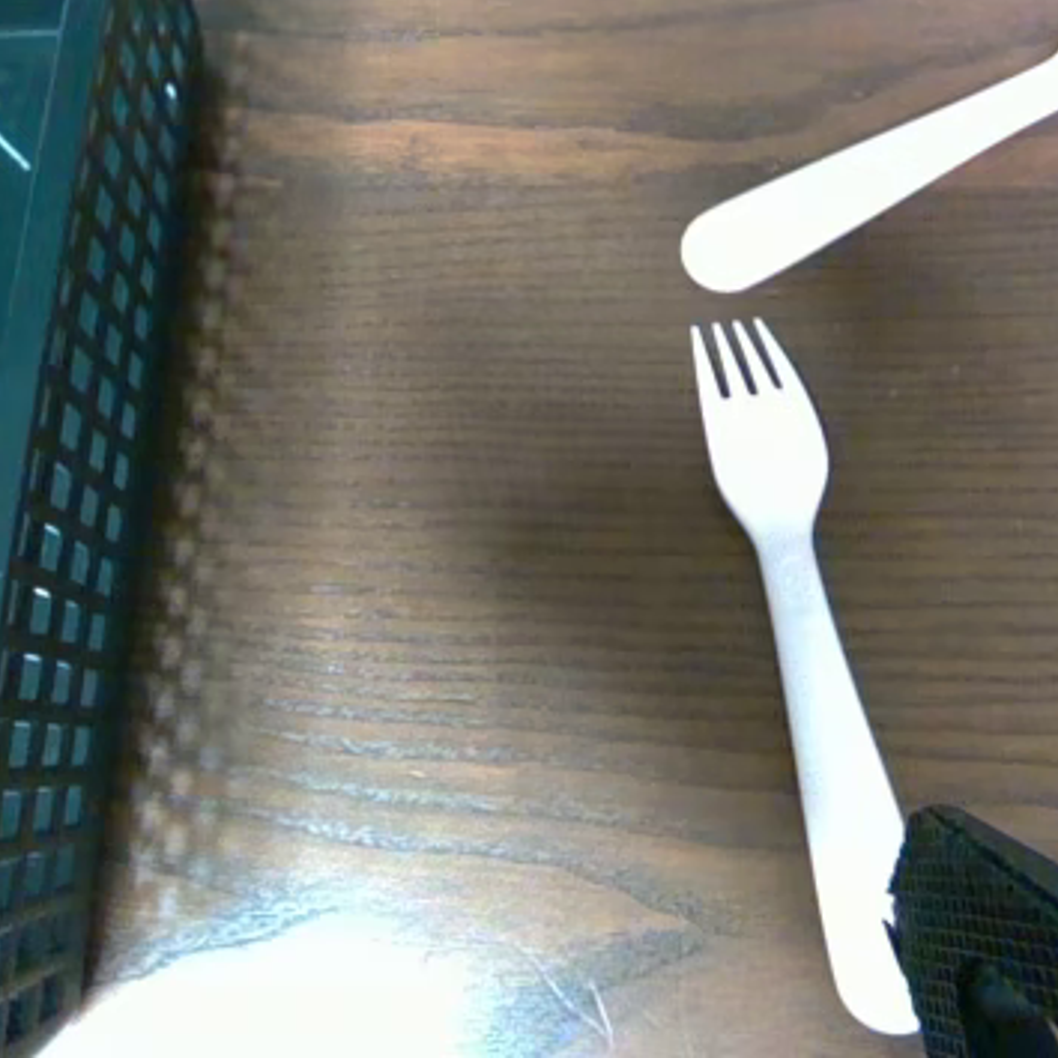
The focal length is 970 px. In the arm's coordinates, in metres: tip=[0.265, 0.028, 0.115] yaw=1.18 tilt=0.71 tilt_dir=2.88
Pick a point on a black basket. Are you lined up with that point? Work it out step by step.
Black basket: pixel (94, 431)
Spot straight below the gripper: (494, 825)
Offset right in the picture ~ -0.080 m
Offset up in the picture ~ 0.079 m
Picture right, in the arm's axes = (cos(yaw), sin(yaw)) = (cos(1.18), sin(1.18)) = (0.381, 0.925)
Picture up, in the arm's axes = (-sin(yaw), cos(yaw)) = (-0.925, 0.381)
Move = offset right * picture right + offset up * picture up = -0.080 * (0.381, 0.925) + 0.079 * (-0.925, 0.381) = (-0.104, -0.044) m
New position = tip + move = (0.265, 0.028) + (-0.104, -0.044) = (0.161, -0.016) m
Length of the move = sqrt((-0.104)**2 + (-0.044)**2) = 0.113 m
Lined up (within 0.02 m)? 0.113 >= 0.02, so no
